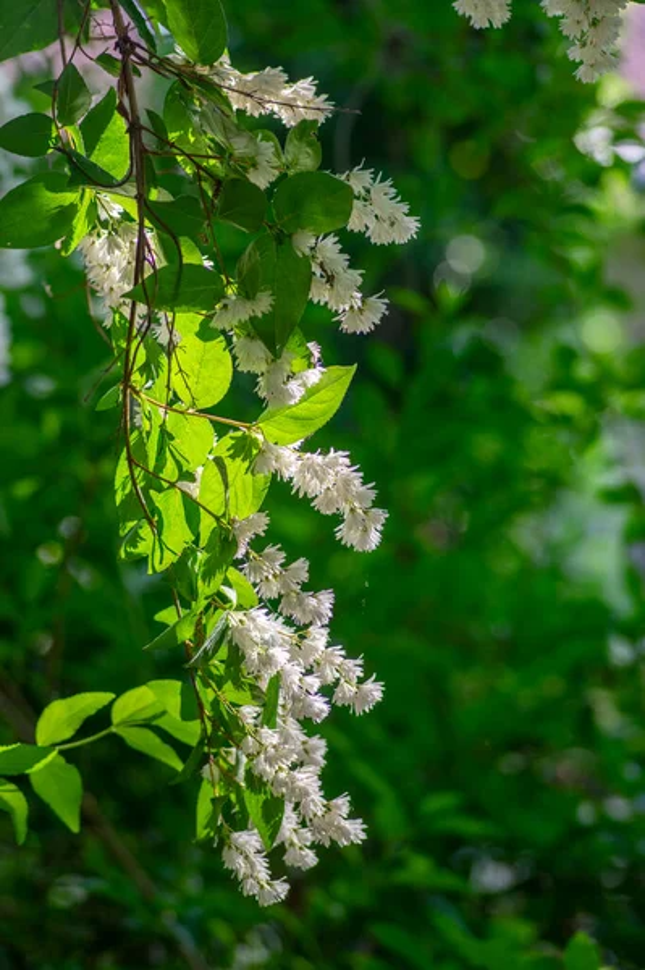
Input: How far away does the small green leaflet at pixel (277, 282) sit from the point where this was shot?
Output: Relative to the camera, the small green leaflet at pixel (277, 282) sits at a depth of 814mm.
Input: Depth of the spot at pixel (219, 721) from the viewer?
Output: The spot at pixel (219, 721) has a depth from the camera of 872mm.
Input: What distance separates the spot at pixel (225, 642) from the camera?
Output: Along the camera's viewing axis, the spot at pixel (225, 642) is 837mm out.
Input: Need depth of the spot at pixel (267, 328) from the camera.
Output: The z-distance from the camera to the spot at pixel (267, 328) is 814mm.
Input: From the viewpoint of this shot, is the spot at pixel (256, 786) under 600mm away?
Output: no
